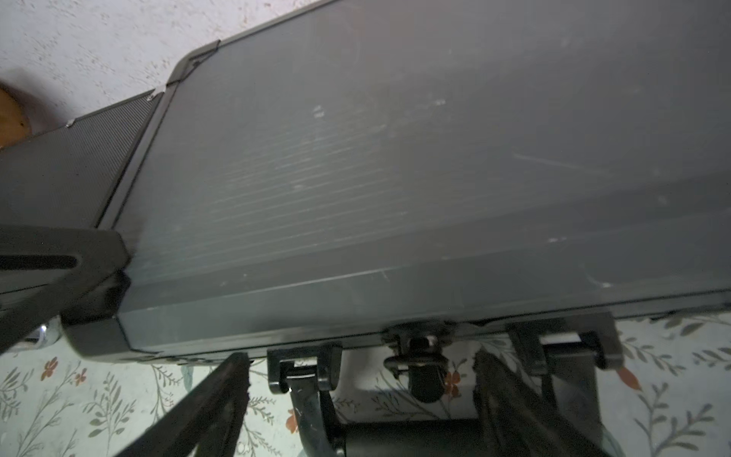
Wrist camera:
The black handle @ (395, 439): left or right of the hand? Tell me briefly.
Relative to the gripper, the black handle @ (395, 439) is on the right.
